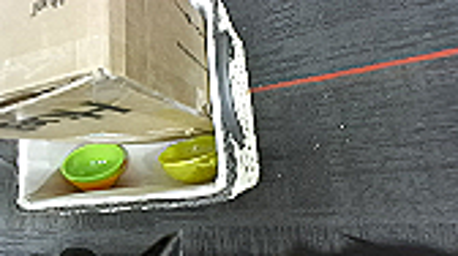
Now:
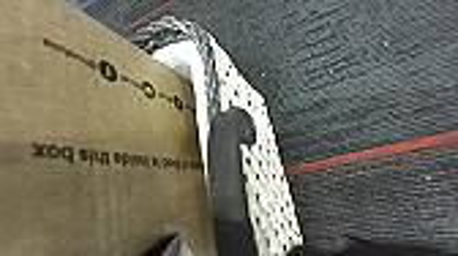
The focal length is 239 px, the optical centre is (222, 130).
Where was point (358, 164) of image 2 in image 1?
[292, 87]
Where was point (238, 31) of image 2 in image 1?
out of view
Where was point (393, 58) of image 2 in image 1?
[322, 26]
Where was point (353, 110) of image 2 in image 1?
[294, 56]
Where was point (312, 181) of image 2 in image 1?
[265, 96]
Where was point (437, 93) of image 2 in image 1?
[340, 50]
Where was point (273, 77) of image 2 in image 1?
[251, 31]
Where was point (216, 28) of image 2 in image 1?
out of view
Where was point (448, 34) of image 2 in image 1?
[353, 15]
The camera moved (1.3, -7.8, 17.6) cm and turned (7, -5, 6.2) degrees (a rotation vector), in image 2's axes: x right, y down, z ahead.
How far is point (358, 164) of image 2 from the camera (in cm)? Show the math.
In image 1: (292, 87)
Lens distortion: small
With the camera's turn undone = (292, 87) rotated by (-7, 5, -6.2) degrees = (310, 107)
Shift in y = 107 - 164 = -57 px
Pixels from centre = 107 - 130 = -23 px
Depth = (focal length * move down - pixels from centre * move ahead) / shift = (239 * (-7.8) - (-23) * 17.6) / (-57) = (-1864.2 - (-404.8)) / (-57) = -1459.4 / (-57) = 25.6 cm
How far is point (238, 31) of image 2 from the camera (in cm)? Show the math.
In image 1: out of view, so can't triangulate
Depth ≈ 35.2 cm
